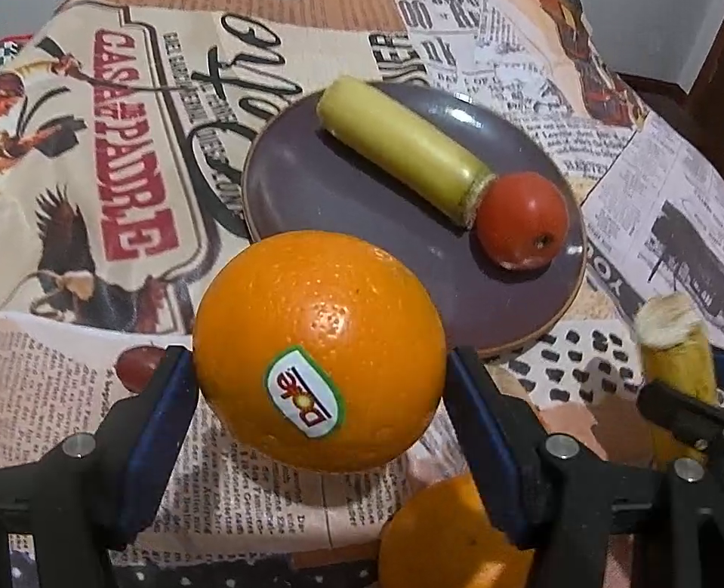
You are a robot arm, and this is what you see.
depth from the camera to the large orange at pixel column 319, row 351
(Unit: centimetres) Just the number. 9.4
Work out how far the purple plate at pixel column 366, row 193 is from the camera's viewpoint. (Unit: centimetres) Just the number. 25.4
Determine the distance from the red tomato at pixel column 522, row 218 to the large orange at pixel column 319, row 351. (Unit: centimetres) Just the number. 15.5
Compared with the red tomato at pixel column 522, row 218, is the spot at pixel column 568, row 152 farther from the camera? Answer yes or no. yes
